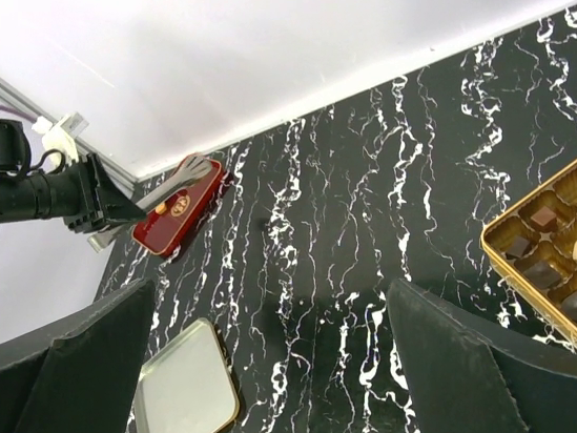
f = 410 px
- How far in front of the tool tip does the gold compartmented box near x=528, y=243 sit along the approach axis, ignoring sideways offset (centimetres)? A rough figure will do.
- 19 centimetres ahead.
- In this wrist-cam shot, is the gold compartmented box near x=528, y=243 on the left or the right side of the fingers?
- Right, as far as I can tell.
